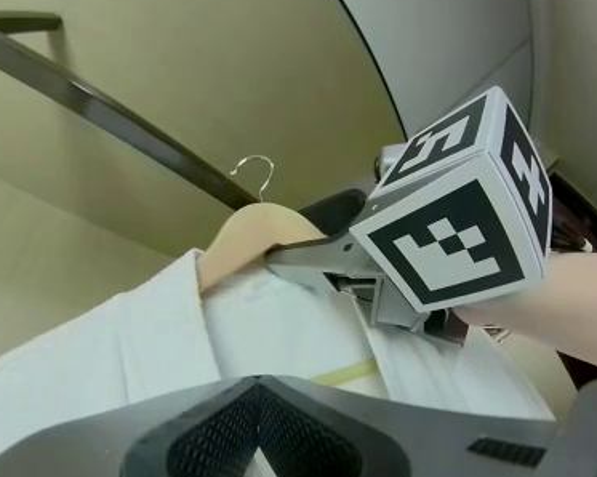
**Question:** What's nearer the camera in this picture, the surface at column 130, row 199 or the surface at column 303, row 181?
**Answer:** the surface at column 130, row 199

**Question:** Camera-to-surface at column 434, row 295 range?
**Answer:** 4.3 inches

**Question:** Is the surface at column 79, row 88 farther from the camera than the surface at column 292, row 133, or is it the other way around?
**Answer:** the surface at column 292, row 133

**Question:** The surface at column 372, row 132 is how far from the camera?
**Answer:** 18.9 inches

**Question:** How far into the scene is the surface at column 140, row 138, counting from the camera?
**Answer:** 6.1 inches

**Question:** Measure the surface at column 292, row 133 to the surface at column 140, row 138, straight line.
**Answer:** 12.0 inches

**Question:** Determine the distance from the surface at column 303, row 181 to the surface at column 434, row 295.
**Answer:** 16.6 inches

